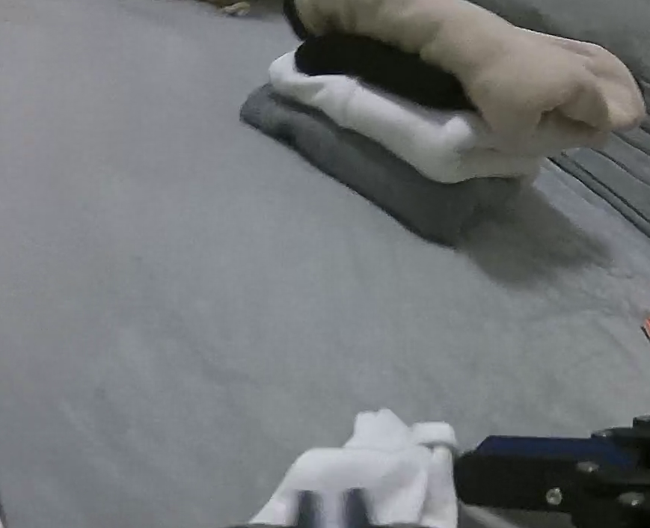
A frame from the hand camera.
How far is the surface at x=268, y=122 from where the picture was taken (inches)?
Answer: 16.0
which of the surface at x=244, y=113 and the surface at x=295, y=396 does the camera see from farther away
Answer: surface at x=244, y=113
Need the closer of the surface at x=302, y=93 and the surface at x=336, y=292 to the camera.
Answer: surface at x=336, y=292
